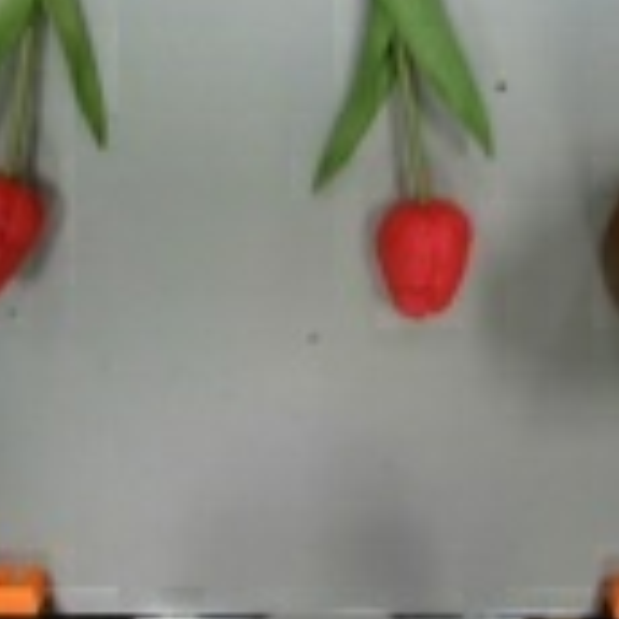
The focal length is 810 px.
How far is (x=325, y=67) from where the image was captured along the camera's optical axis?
0.300 m

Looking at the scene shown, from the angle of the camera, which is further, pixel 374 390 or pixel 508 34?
pixel 374 390

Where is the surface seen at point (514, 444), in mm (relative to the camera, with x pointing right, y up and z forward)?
(90, -59, 355)

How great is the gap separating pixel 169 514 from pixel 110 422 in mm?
53

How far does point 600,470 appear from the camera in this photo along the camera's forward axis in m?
0.359

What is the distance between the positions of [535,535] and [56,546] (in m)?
0.221

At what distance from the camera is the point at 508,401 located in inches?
13.66

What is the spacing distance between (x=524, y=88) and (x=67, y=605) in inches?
12.18

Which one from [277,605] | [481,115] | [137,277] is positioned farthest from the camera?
[277,605]

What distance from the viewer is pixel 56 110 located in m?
0.310

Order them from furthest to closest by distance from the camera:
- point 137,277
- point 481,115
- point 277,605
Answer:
1. point 277,605
2. point 137,277
3. point 481,115

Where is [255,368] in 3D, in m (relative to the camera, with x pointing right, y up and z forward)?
(-0.023, -0.025, 0.345)

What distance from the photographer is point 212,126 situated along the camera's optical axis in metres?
0.309

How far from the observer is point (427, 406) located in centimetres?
34.9

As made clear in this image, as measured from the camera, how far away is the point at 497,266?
1.066ft

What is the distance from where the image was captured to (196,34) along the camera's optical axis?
0.298m

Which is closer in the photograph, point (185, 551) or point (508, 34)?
point (508, 34)

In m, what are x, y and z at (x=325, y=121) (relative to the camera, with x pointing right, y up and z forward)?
(0.006, 0.070, 0.307)

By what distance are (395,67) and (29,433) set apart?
21.7 cm

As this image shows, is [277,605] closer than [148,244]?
No

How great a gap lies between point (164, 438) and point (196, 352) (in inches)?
1.76

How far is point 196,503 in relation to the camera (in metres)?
0.371

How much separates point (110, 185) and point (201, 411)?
102 mm
